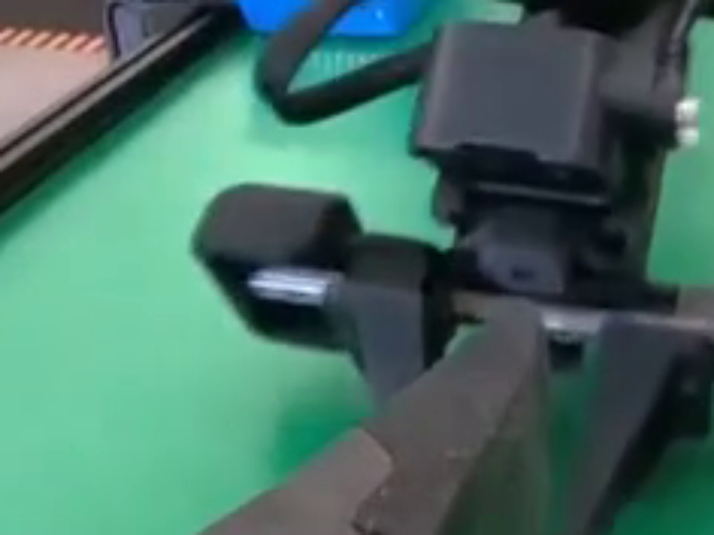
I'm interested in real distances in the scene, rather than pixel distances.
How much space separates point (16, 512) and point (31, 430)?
0.107ft

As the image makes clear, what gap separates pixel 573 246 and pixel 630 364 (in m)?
0.036

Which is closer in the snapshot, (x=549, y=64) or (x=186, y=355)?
(x=549, y=64)

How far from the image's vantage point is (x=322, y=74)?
1.732 feet

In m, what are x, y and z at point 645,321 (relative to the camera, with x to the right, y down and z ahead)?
(0.072, 0.014, 0.240)

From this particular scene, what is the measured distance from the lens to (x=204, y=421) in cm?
32.3

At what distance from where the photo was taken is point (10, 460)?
0.325 m

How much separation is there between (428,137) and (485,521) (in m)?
0.164

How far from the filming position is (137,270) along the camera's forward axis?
15.81 inches

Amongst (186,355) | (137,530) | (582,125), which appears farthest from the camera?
(186,355)

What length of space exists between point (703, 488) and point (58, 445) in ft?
0.628

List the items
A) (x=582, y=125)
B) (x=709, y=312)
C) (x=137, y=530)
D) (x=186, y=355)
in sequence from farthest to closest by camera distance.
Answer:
(x=186, y=355)
(x=137, y=530)
(x=709, y=312)
(x=582, y=125)

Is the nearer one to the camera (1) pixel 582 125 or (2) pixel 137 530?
(1) pixel 582 125

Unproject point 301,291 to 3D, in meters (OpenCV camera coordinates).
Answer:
(-0.014, 0.006, 0.282)

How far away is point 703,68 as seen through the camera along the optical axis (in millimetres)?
476

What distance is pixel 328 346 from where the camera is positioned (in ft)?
1.014

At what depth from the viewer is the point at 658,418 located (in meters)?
0.246

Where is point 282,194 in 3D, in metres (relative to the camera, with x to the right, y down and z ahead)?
(-0.019, -0.021, 0.286)

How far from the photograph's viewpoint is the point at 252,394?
0.330 meters

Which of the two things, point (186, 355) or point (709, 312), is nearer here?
point (709, 312)

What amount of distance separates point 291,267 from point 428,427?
0.658 ft

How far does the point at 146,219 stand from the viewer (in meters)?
0.431

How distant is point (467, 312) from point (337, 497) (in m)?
0.208
